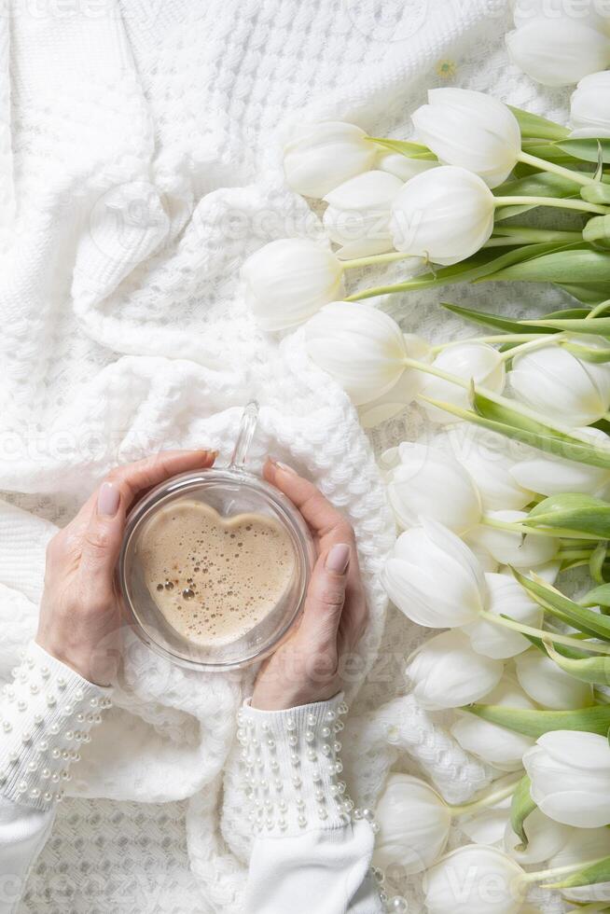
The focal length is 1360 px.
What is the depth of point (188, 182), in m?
0.69
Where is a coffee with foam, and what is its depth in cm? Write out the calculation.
Location: (214, 570)
Opposite edges: (137, 549), (286, 588)
Size in pixels = sqrt((286 - 137)^2 + (588 - 549)^2) = 154 px
Actual size ≈ 7.2 cm
Depth = focal length * actual size / size in pixels = 1360 * 7.2 / 154 = 63.6 cm
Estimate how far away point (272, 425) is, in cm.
66.3
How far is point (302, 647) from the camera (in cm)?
63.9
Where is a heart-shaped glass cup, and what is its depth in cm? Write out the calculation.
Location: (227, 518)
Opposite edges: (191, 667), (256, 406)
Size in pixels = sqrt((256 - 191)^2 + (667 - 406)^2) = 269 px
Actual size ≈ 12.6 cm
Depth = focal length * actual size / size in pixels = 1360 * 12.6 / 269 = 63.7 cm
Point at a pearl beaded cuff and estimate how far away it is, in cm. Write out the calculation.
Location: (295, 767)
Opposite edges: (289, 711), (300, 832)
Size in pixels = sqrt((300 - 289)^2 + (832 - 711)^2) = 121 px
Actual size ≈ 5.8 cm
Depth = focal length * actual size / size in pixels = 1360 * 5.8 / 121 = 65.2 cm
